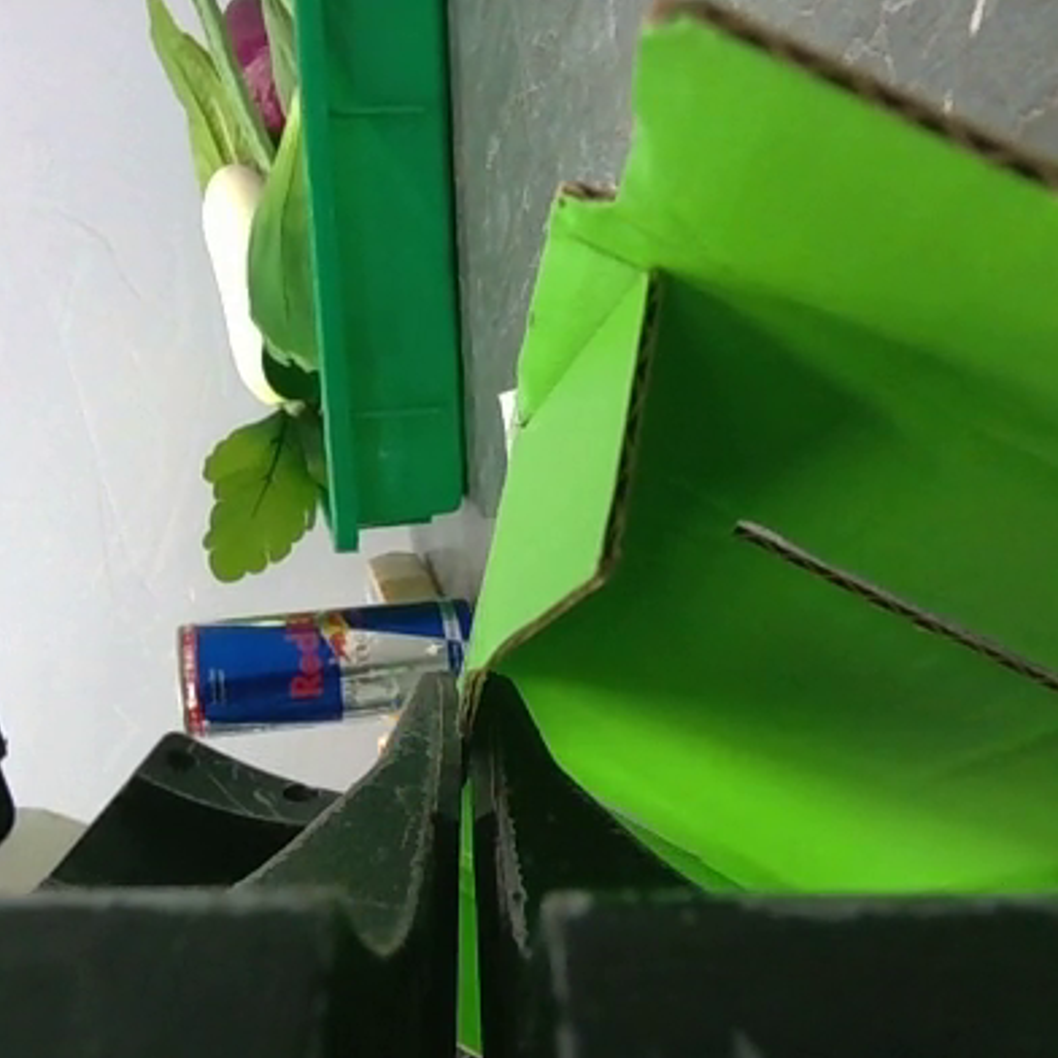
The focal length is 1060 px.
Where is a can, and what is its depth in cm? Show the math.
Pixel: (327, 665)
Opposite edges: (321, 611), (334, 721)
Span in pixels = sqrt((334 - 321)**2 + (721 - 611)**2) = 111 px
Real span ~ 4.9 cm
Depth = focal length * real span / span in pixels = 1060 * 4.9 / 111 = 46.8 cm
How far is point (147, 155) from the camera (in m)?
0.726
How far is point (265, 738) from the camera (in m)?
0.756
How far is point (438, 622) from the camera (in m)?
0.476
